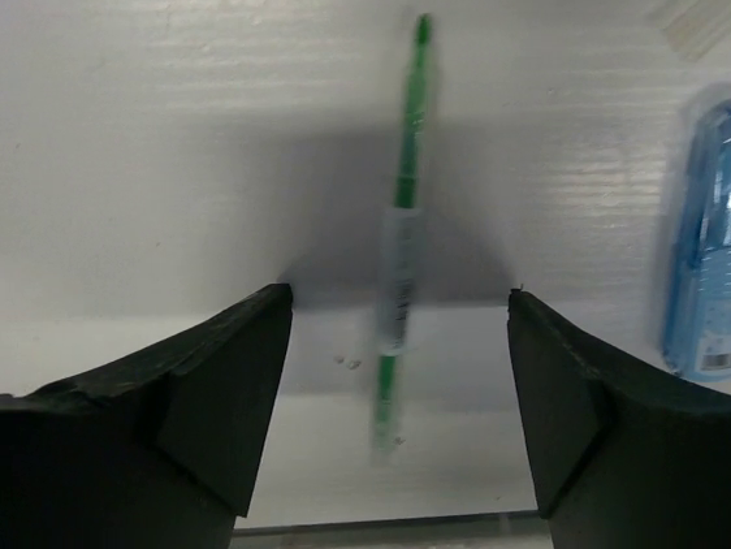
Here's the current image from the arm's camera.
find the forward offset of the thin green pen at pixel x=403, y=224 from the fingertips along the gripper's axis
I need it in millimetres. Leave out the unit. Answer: 11
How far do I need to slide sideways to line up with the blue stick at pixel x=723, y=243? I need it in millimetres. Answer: right 88
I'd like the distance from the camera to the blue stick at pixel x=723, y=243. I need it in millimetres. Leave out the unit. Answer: 135
